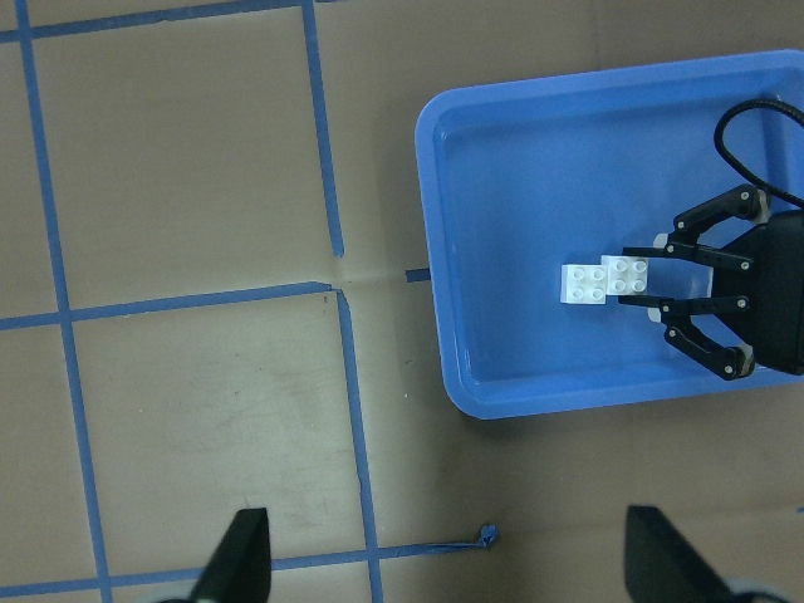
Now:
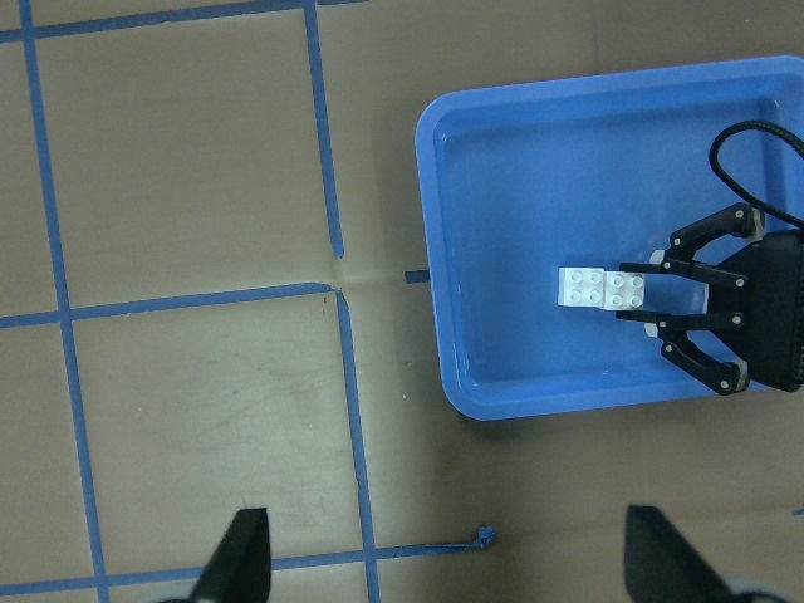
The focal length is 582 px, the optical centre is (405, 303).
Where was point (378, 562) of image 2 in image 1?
[381, 561]
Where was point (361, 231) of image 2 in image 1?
[361, 230]
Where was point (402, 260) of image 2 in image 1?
[402, 259]
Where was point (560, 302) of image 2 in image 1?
[563, 299]
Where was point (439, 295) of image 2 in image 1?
[439, 294]
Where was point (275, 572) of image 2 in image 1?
[277, 572]
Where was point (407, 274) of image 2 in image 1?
[408, 273]
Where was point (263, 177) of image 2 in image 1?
[262, 177]
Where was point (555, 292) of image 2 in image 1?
[558, 289]
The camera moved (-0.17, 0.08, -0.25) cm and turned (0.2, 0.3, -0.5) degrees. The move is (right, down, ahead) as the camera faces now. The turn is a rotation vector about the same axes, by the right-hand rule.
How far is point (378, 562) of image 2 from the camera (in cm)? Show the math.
In image 1: (381, 561)
Lens distortion: small
With the camera's turn undone = (381, 561) rotated by (-0.2, -0.3, 0.5) degrees = (376, 563)
Parallax in x = 376 − 378 = -2 px, too small to triangulate
Depth by eye ≈ 51.5 cm
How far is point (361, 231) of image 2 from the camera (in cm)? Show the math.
In image 1: (361, 230)
Lens distortion: small
With the camera's turn undone = (361, 230) rotated by (-0.2, -0.3, 0.5) degrees = (359, 232)
Parallax in x = 359 − 361 = -2 px, too small to triangulate
Depth by eye ≈ 50.0 cm
